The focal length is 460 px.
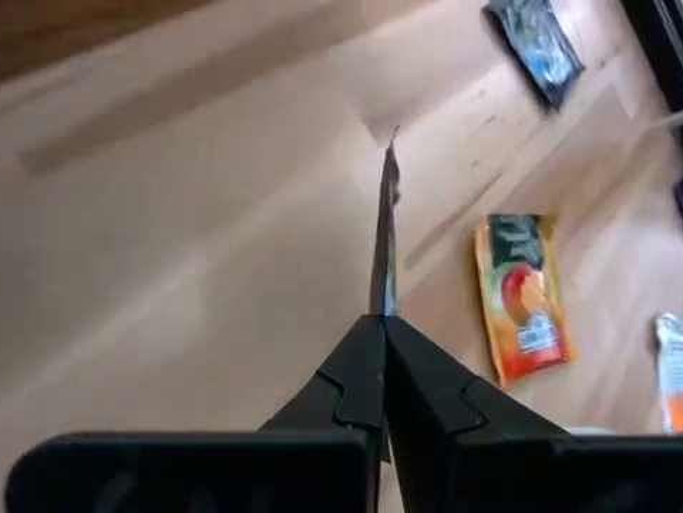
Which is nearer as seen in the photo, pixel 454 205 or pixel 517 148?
pixel 454 205

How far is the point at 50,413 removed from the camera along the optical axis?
10.8 cm

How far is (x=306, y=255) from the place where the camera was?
0.157m

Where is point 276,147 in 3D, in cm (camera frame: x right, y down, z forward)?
(-2.2, -3.7, 15.8)

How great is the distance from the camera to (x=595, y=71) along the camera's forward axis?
1.052 ft

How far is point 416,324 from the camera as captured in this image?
0.179 m

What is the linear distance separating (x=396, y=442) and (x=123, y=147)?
0.106m

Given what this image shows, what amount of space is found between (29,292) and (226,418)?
6.0cm

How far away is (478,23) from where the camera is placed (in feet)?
0.808

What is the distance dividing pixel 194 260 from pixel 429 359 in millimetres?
81

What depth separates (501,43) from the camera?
256mm

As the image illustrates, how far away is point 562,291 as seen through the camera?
24.3 cm

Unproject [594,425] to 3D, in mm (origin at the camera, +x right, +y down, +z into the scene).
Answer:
(131, 88, 235)

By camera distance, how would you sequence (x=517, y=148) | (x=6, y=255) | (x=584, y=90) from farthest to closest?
(x=584, y=90) → (x=517, y=148) → (x=6, y=255)

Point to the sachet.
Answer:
[384,230]

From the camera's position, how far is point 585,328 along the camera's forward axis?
248 millimetres

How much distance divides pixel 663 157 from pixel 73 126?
0.409 m

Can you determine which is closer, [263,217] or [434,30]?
[263,217]
